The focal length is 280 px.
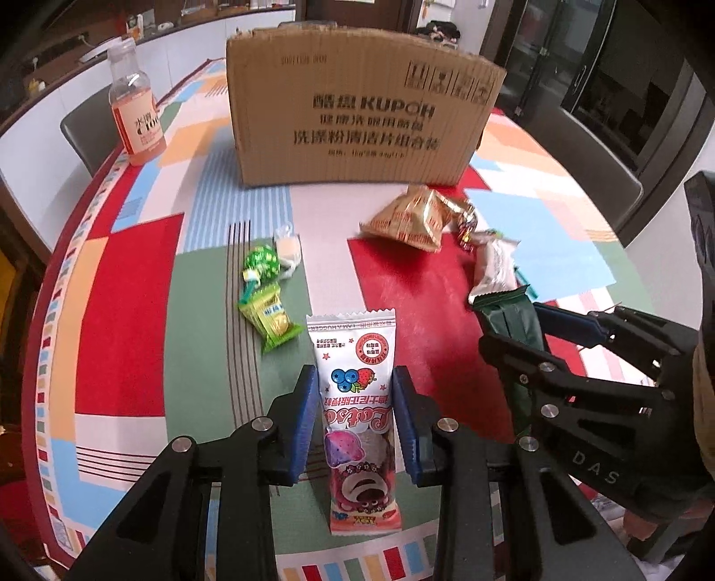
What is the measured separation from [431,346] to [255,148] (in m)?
0.21

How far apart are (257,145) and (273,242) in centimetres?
8.9

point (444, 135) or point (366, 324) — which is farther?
point (444, 135)

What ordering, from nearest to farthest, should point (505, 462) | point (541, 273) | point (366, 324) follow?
point (505, 462) < point (366, 324) < point (541, 273)

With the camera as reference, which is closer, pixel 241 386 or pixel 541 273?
pixel 241 386

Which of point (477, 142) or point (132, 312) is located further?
point (477, 142)

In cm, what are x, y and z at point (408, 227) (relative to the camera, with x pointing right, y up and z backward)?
(4.1, 5.8, -20.2)

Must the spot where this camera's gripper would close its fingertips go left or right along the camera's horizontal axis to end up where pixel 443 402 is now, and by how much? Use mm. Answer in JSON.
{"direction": "right", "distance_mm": 58}

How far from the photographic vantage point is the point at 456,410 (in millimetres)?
162

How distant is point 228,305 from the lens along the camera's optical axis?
181mm

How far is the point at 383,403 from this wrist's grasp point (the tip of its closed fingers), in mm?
24

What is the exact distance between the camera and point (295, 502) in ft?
0.41

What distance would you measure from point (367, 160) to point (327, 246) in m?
0.10

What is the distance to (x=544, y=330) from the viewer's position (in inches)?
5.71

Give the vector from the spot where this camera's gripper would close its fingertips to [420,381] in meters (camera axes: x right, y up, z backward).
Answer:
(0.043, -0.016, -0.040)

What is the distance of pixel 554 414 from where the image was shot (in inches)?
2.72

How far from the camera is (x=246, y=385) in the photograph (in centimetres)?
15.6

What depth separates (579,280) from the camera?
240 millimetres

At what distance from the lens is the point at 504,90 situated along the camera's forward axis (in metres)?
1.26

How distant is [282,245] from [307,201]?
65 mm

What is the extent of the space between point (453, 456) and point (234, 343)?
0.15 meters

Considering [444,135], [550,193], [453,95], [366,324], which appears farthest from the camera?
[550,193]

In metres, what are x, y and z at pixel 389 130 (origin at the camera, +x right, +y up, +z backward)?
(0.030, 0.152, -0.204)

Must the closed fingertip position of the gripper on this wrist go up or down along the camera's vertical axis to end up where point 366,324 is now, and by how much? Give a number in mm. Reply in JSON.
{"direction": "up", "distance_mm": 26}

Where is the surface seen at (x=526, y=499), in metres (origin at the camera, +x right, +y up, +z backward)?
(0.042, -0.047, -0.044)

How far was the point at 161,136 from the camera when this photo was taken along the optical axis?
0.26 m

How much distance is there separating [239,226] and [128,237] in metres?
0.13
